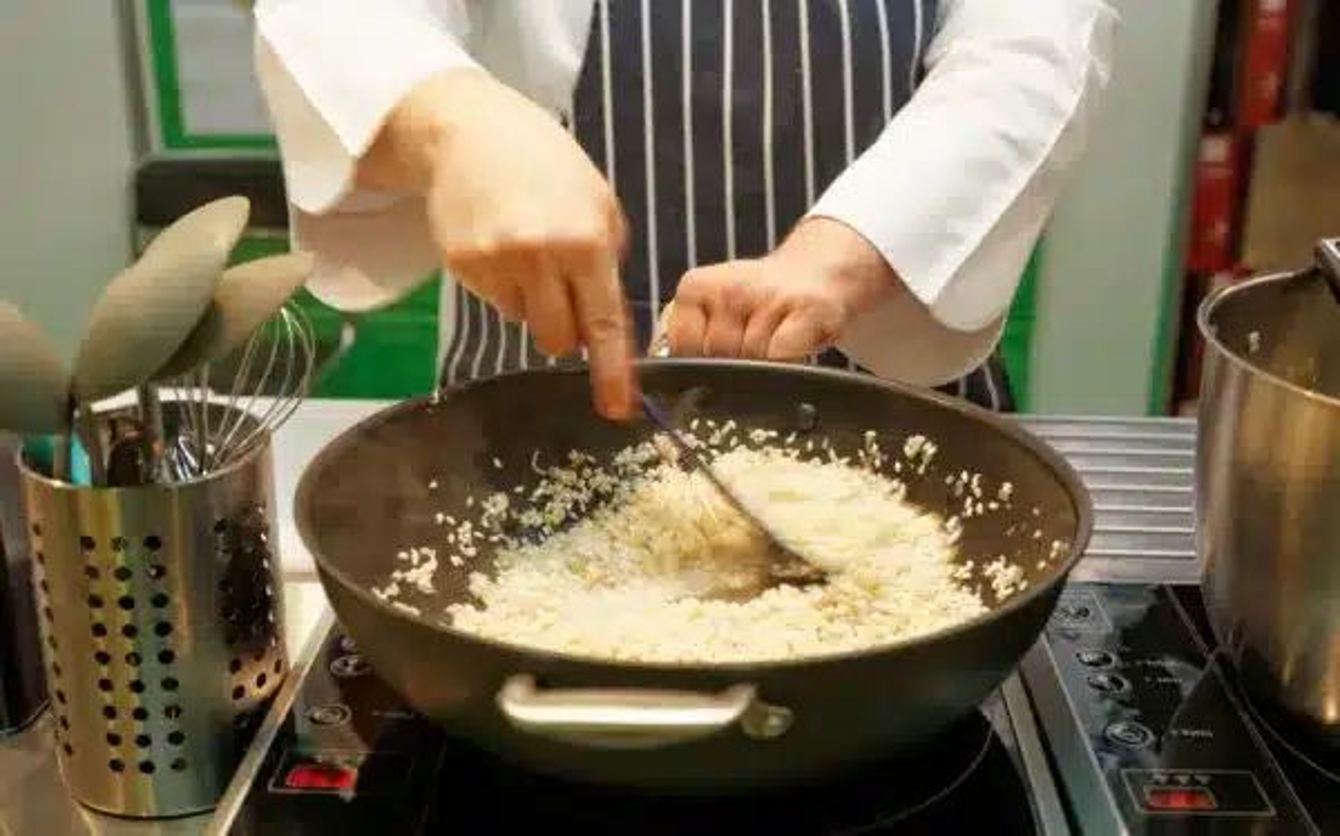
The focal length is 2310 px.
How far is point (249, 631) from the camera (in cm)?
115.8
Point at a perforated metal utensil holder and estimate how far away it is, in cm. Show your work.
Location: (155, 631)
Edge pixels: (150, 814), (159, 488)
Apparent span = sqrt((159 - 150)**2 + (814 - 488)**2) = 326 px
True span ~ 15.8 cm
Distance from the camera = focal length * true span / apparent span = 2310 * 15.8 / 326 = 112.0 cm
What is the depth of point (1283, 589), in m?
1.131
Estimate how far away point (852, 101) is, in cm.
164.3
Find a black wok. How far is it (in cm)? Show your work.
Location: (680, 696)
Edge pixels: (318, 568), (1055, 595)
Apparent span = sqrt((1055 - 318)**2 + (595 - 568)**2) = 737 px
True span ~ 33.8 cm
Distance from the camera = focal length * true span / apparent span = 2310 * 33.8 / 737 = 105.9 cm
